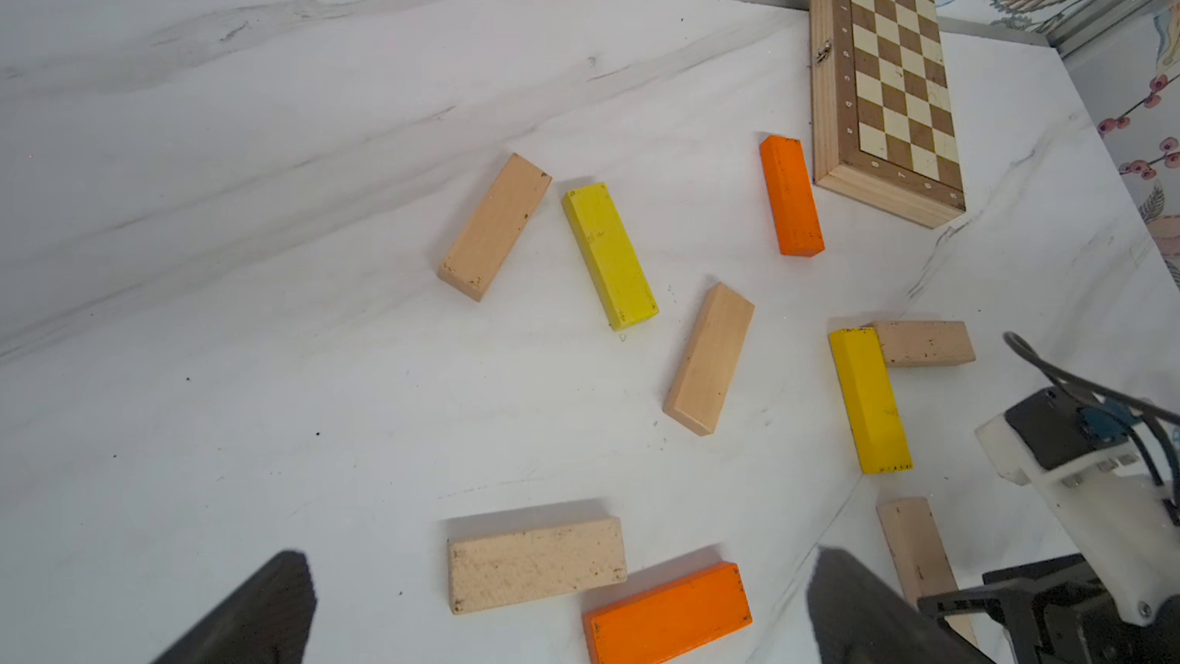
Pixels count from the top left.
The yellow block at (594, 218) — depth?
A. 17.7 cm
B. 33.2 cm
B
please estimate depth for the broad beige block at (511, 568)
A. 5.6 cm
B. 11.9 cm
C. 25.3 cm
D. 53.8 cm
C
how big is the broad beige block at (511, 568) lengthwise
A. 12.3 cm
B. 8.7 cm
B
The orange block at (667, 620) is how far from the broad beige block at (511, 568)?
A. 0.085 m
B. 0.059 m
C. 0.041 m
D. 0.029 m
A
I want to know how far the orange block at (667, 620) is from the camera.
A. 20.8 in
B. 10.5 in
B
